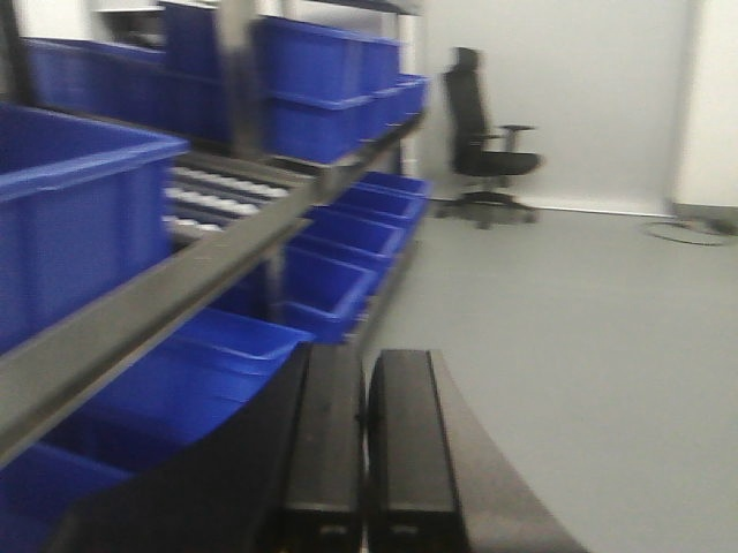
Looking at the spot at pixel [245, 44] and the spot at pixel [529, 376], the camera sits closer to the spot at pixel [245, 44].
In this photo, of the spot at pixel [678, 59] and the spot at pixel [227, 492], the more distant one is the spot at pixel [678, 59].
Looking through the camera, the spot at pixel [690, 244] is about 2.85 m away.
The estimated depth of the spot at pixel [639, 158] from the camera is 3.22 m.
The segment joining the spot at pixel [227, 492] and the spot at pixel [555, 241] has a length of 3.13 m.
The spot at pixel [555, 241] lies at roughly 3.02 m from the camera.
